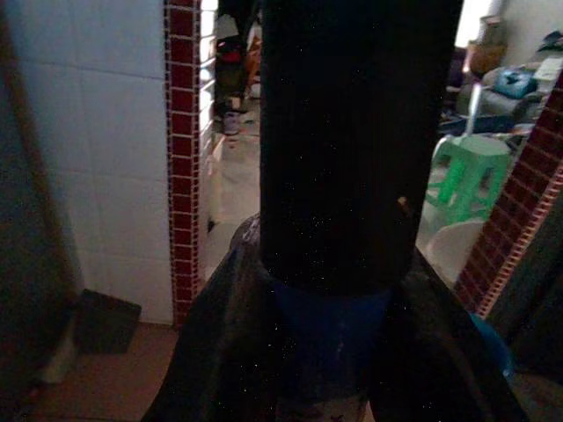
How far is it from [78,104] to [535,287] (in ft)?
4.125

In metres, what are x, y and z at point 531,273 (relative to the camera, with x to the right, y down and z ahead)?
(0.690, 0.190, 0.996)

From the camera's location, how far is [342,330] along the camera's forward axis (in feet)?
0.201

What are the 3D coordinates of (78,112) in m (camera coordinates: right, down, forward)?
(-0.444, -0.201, 0.778)

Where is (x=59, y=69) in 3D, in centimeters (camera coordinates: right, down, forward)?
(-45.8, -27.9, 73.4)

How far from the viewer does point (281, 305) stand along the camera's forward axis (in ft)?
0.203

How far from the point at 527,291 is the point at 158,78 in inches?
43.92

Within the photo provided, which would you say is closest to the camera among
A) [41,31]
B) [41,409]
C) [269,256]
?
[269,256]

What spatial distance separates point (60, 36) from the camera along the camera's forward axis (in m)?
0.703

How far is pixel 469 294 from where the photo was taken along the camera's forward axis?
3.739 ft

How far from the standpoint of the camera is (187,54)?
27.61 inches

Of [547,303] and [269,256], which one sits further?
[547,303]

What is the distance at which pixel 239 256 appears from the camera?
67 mm

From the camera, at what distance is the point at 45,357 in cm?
86.1

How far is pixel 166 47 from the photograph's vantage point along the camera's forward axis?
0.698 metres

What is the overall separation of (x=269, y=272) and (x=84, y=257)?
106.1 cm

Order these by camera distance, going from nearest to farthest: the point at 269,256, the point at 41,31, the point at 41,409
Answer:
the point at 269,256, the point at 41,31, the point at 41,409

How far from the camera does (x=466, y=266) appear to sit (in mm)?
1168

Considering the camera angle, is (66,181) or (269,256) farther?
(66,181)

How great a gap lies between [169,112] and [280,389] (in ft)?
2.523

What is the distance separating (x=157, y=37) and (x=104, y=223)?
48.3cm

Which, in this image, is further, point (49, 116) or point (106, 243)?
point (106, 243)

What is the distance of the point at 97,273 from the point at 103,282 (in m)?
0.033
